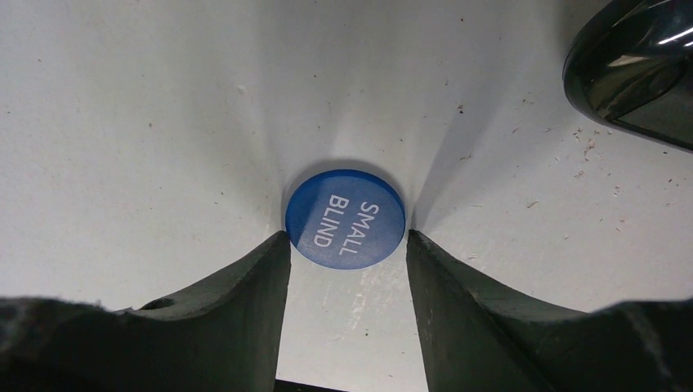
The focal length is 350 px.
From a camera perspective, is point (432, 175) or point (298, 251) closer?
point (432, 175)

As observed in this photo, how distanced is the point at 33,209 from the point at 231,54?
0.372 feet

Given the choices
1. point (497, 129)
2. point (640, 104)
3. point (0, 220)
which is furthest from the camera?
point (0, 220)

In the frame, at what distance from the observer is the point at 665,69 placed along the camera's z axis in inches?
3.36

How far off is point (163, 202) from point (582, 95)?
15.2cm

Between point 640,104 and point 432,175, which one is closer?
point 640,104

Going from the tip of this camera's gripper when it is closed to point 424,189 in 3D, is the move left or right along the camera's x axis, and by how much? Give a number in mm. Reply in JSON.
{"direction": "right", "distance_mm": 30}

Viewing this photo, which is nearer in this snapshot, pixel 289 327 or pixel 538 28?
pixel 538 28

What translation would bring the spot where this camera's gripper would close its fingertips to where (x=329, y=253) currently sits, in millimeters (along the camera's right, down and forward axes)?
(-8, 7, 3)

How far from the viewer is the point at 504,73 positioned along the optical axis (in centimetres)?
11.2

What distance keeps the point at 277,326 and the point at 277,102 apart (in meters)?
0.076

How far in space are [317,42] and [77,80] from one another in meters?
0.082

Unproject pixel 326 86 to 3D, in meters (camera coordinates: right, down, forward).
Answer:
(-0.008, -0.036, 0.116)

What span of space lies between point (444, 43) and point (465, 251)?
8.7cm

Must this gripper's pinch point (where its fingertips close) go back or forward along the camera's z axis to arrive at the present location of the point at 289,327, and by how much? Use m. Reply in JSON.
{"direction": "forward", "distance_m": 0.036}

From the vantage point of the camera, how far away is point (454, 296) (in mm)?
82

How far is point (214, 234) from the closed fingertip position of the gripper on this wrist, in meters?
0.058

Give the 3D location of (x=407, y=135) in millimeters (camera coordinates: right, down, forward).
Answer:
(21, -22, 125)

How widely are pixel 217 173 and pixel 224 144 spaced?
13 mm

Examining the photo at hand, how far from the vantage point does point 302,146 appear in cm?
12.8

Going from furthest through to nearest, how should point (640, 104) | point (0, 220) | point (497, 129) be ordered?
point (0, 220) > point (497, 129) > point (640, 104)

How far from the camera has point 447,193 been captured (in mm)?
138

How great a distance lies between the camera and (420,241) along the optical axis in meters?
0.128

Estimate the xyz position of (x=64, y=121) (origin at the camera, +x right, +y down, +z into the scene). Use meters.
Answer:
(-0.101, -0.027, 0.124)

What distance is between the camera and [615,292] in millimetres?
166

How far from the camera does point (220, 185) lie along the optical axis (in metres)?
0.138

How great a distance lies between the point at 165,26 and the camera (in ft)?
0.349
